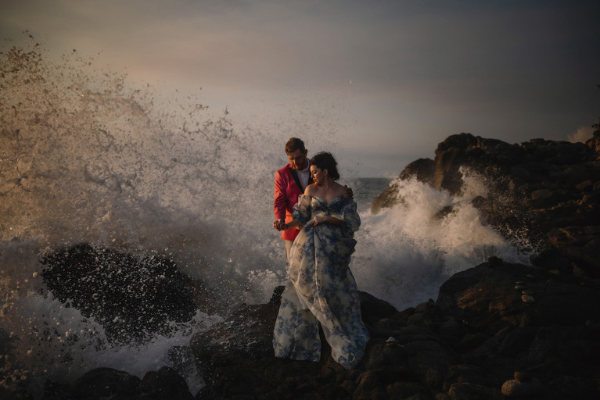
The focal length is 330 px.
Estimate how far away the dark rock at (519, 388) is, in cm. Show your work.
Opposite edges: (501, 388), (542, 388)
Actual size ≈ 32.9 cm
Apparent size = 542 - 501 = 41 px
Depth = focal length × actual size / apparent size = 330 × 32.9 / 41 = 264.8 cm
